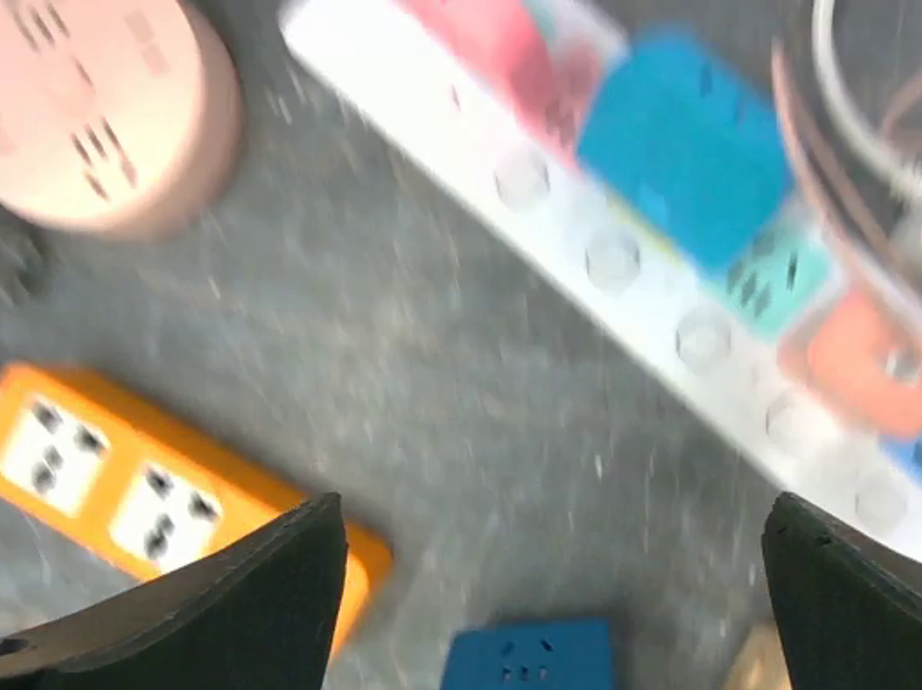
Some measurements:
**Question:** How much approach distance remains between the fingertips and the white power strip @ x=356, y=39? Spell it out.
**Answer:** nineteen centimetres

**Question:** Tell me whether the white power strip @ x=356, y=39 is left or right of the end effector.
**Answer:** left

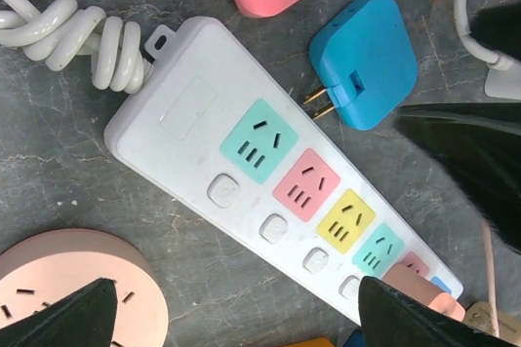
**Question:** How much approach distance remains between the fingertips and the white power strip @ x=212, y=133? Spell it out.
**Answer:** nine centimetres

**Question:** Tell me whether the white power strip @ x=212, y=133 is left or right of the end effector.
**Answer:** left

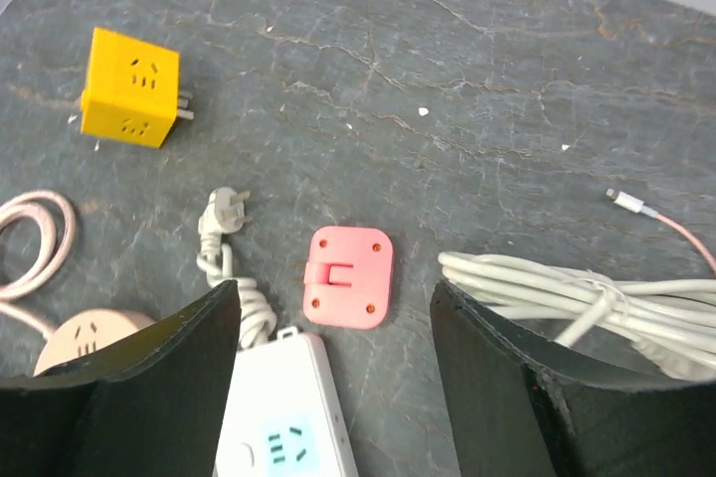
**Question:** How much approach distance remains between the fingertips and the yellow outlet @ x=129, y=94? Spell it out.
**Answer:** nineteen centimetres

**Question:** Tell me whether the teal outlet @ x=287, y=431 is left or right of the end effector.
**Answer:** left

